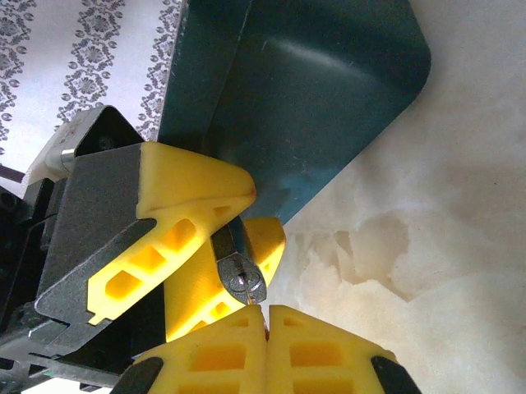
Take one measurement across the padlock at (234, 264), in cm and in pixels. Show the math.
Real span ≈ 1.1 cm
Edge pixels: (218, 271), (250, 259)
Span in the image = sqrt((250 - 218)^2 + (271 - 259)^2) = 34 px
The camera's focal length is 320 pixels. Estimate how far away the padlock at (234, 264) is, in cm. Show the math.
Depth = focal length * real span / span in the image = 320 * 1.1 / 34 = 10.4 cm
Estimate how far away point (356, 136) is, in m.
0.122
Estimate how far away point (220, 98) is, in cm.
9.7
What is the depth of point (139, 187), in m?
0.094
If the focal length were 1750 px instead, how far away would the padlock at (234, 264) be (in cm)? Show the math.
Depth = focal length * real span / span in the image = 1750 * 1.1 / 34 = 56.6 cm
